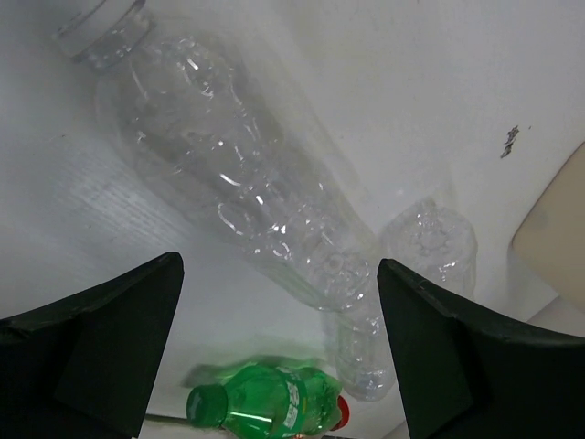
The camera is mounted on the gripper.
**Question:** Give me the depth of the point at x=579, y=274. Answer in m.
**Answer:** 0.365

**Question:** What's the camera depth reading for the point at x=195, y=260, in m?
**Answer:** 0.224

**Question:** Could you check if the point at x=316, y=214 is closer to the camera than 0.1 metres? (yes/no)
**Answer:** no

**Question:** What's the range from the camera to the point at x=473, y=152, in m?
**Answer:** 0.291

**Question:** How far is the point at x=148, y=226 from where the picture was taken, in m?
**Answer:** 0.195

